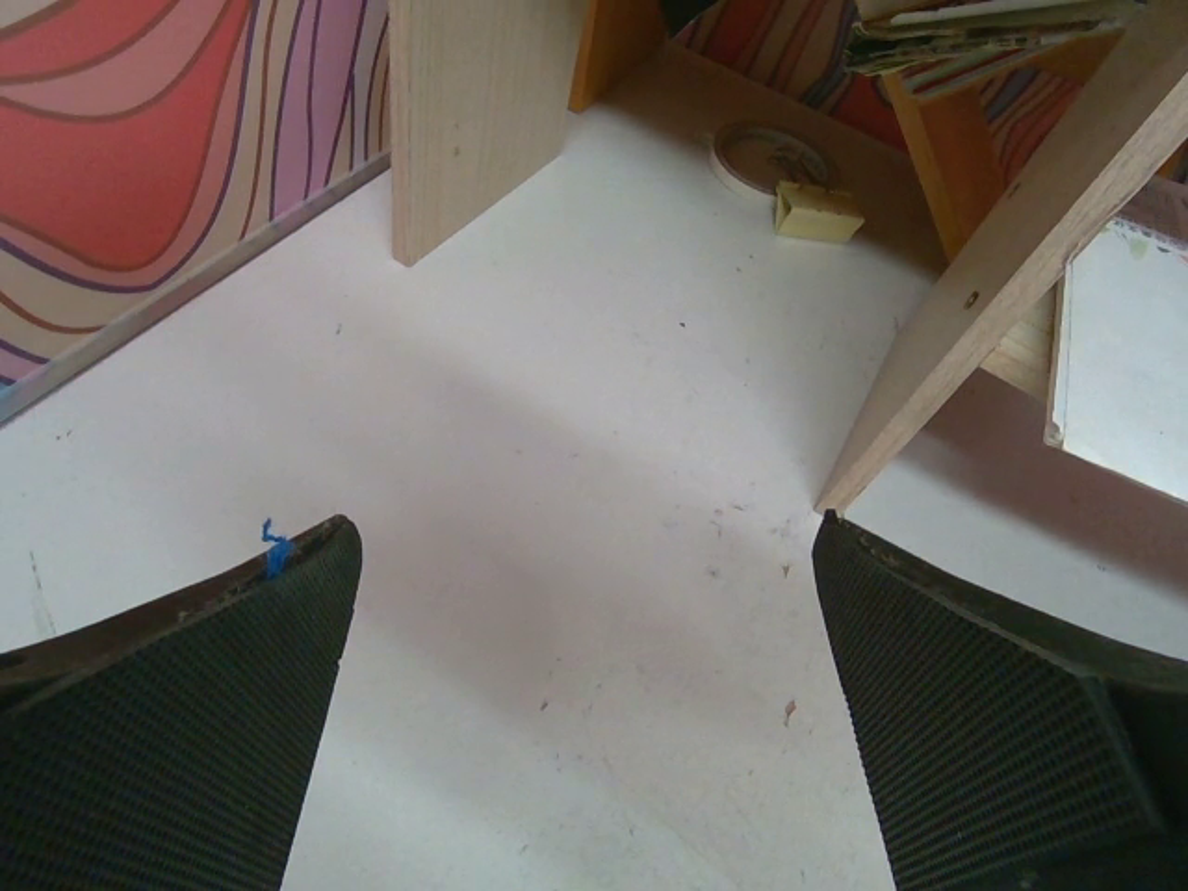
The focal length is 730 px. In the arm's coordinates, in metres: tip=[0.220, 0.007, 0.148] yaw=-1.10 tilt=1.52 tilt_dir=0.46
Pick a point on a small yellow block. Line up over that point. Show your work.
Small yellow block: pixel (810, 212)
Where the gripper would land: (507, 729)
Offset right in the image: about 0.166 m
Offset up in the image: about 0.315 m
Image right, in the arm's axes = (cos(yaw), sin(yaw)) = (cos(-1.10), sin(-1.10)) = (0.454, -0.891)
Image up, in the arm's axes = (-sin(yaw), cos(yaw)) = (0.891, 0.454)
Move = offset right * image right + offset up * image up = 0.166 * (0.454, -0.891) + 0.315 * (0.891, 0.454) = (0.356, -0.005) m
Goal = tip + move = (0.220, 0.007) + (0.356, -0.005) = (0.576, 0.002) m
Distance to move = sqrt(0.356^2 + (-0.005)^2) = 0.356 m
Already lined up (within 0.02 m)? 0.356 >= 0.02, so no
